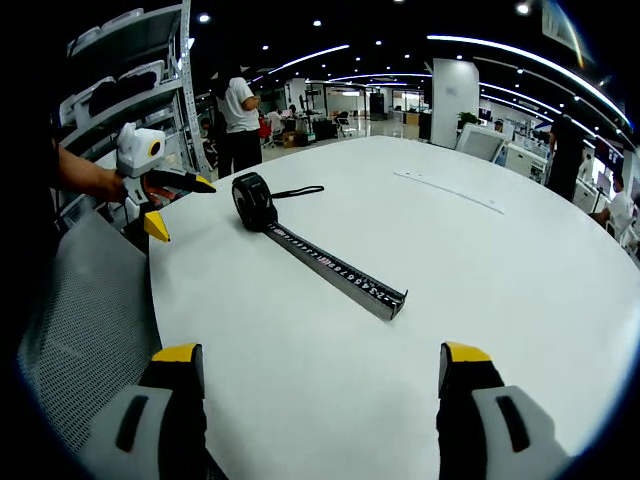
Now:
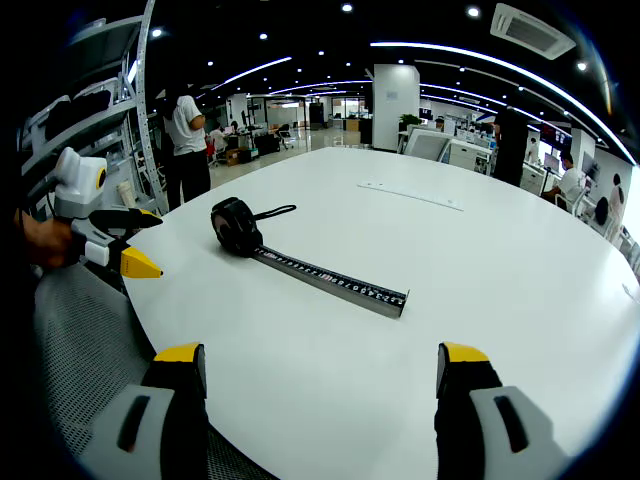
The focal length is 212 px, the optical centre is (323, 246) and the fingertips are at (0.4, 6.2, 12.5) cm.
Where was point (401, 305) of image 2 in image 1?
[395, 306]
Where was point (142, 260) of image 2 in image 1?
[156, 225]
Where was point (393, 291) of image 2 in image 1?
[390, 288]
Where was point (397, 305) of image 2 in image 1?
[390, 305]
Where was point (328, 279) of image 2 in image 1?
[326, 263]
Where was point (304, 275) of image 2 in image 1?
[305, 256]
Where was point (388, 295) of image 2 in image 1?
[384, 292]
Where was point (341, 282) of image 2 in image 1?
[338, 268]
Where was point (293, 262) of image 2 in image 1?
[298, 241]
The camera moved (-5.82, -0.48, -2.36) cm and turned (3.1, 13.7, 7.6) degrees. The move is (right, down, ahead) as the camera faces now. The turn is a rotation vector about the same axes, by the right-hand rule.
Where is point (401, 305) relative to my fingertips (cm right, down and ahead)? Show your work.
Same point in image 1: (395, 306)
Lens distortion: small
Corrected for the turn = (395, 306) rotated by (-3.1, -13.7, -7.6) degrees = (350, 309)
Shift in x = 350 - 401 = -51 px
Pixels from centre = 350 - 323 = 27 px
Depth = (focal length * move right - pixels from centre * move ahead) / shift = (212 * (-5.82) - 27 * (-2.36)) / (-51) = (-1233.84 - (-63.72)) / (-51) = -1170.12 / (-51) = 22.9 cm
Right of the camera ~ 9.1 cm
Down from the camera ~ 6.9 cm
Offset = (right, down, depth) - fingertips = (9.1, 6.9, 22.9) - (0.4, 6.2, 12.5) = (8.7, 0.7, 10.4) cm
Between the fingers? no
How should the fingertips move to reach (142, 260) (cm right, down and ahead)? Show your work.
Same point in image 1: (156, 225)
Lens distortion: too large to triangulate
Estimated depth ~ 15.5 cm
Right of the camera ~ -18.2 cm
Down from the camera ~ 1.4 cm
Offset = (right, down, depth) - fingertips = (-18.2, 1.4, 15.5) - (0.4, 6.2, 12.5) = (-18.6, -4.8, 3.0) cm
Between the fingers? no
